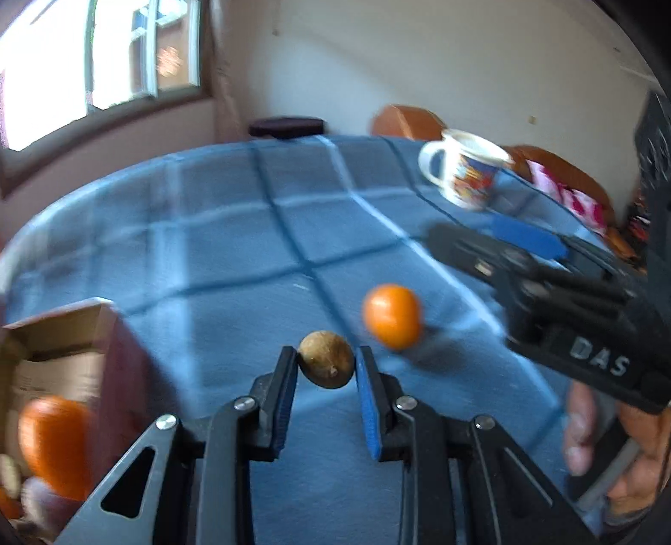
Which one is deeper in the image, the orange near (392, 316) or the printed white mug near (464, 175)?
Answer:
the printed white mug
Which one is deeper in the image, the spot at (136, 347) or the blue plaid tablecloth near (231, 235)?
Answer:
the blue plaid tablecloth near (231, 235)
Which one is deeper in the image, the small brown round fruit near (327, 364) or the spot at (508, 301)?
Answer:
the small brown round fruit near (327, 364)
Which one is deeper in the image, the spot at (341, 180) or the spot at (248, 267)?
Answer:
the spot at (341, 180)
